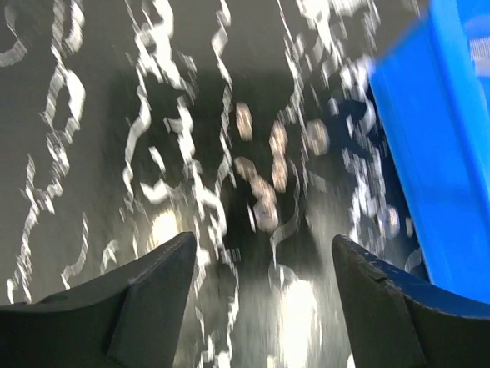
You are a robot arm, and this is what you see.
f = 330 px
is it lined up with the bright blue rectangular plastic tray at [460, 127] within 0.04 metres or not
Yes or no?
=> No.
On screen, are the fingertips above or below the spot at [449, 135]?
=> Below.
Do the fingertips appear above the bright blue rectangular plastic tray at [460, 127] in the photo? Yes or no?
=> No.
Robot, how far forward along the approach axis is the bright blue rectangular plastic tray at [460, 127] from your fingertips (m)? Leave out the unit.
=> 0.023
